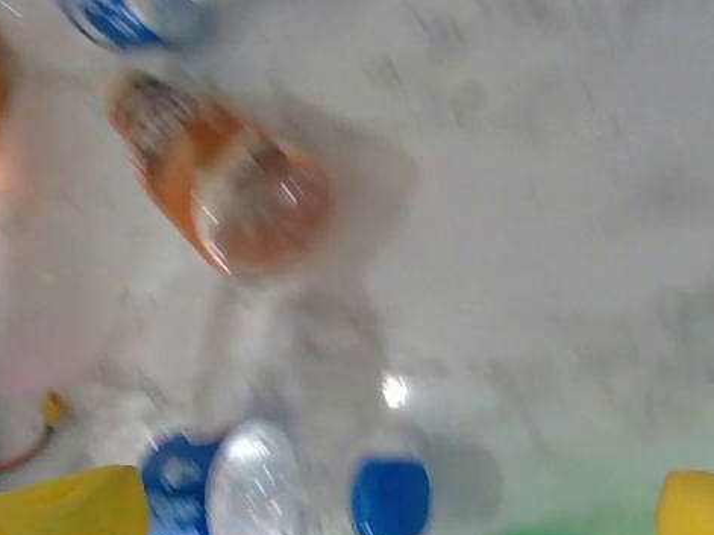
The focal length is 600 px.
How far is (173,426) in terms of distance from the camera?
0.316 metres

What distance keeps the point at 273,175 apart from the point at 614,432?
0.150 metres

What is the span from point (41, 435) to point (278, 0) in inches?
11.62

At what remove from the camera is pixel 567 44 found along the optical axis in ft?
0.705

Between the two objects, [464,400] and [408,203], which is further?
[408,203]

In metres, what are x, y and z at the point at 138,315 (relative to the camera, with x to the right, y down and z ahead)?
(-0.121, 0.027, 0.340)

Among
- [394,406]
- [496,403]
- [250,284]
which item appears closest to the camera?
[496,403]

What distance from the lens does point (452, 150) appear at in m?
0.238

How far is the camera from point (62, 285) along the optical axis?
0.384 meters

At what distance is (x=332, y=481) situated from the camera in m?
0.256

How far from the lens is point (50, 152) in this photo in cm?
40.5

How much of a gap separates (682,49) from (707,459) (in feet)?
0.441

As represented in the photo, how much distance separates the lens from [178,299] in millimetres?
323

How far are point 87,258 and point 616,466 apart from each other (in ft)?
1.036

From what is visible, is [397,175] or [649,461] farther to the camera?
[397,175]

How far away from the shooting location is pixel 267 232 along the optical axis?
0.764ft

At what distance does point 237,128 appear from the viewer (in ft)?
0.794

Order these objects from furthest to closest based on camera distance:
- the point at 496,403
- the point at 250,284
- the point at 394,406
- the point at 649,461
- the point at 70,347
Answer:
the point at 70,347
the point at 250,284
the point at 394,406
the point at 496,403
the point at 649,461

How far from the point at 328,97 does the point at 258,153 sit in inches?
2.57

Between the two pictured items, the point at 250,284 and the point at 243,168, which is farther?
the point at 250,284

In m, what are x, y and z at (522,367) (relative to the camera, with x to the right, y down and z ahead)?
(0.061, 0.037, 0.215)

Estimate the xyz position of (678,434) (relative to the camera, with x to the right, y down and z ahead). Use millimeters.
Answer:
(103, 54, 183)

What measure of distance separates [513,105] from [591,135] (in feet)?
0.110
